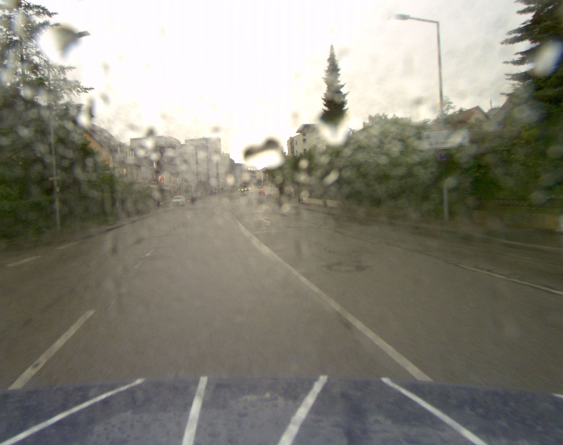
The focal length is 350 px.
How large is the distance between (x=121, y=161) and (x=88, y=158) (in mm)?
25868

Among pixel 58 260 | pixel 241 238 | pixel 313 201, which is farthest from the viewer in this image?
pixel 313 201

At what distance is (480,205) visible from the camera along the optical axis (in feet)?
50.1

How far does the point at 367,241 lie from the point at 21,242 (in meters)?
13.1

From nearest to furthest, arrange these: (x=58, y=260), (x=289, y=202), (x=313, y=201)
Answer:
1. (x=58, y=260)
2. (x=313, y=201)
3. (x=289, y=202)

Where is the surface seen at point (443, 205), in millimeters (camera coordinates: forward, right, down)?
(17225, 6678, -817)

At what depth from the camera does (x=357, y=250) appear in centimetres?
1077

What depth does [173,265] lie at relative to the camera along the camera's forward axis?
8.57m

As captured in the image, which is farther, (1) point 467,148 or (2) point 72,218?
(1) point 467,148

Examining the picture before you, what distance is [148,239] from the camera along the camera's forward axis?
13343 mm

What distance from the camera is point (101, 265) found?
840 cm

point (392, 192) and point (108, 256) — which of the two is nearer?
point (108, 256)

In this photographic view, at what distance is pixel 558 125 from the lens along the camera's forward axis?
20.0 metres

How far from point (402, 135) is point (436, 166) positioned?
803 centimetres

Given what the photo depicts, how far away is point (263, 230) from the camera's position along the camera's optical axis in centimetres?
1622

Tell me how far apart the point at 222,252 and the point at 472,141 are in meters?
11.6

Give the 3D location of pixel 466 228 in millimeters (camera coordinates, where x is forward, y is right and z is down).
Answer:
(14695, 6411, 153)

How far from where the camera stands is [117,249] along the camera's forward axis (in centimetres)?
1108

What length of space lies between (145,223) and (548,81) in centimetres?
2528

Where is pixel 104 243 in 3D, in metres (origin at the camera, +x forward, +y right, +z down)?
(12.54, -6.82, 0.84)

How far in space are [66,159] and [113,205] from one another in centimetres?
718

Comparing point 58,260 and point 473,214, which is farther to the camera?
point 473,214

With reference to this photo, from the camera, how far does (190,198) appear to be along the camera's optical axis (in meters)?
52.4
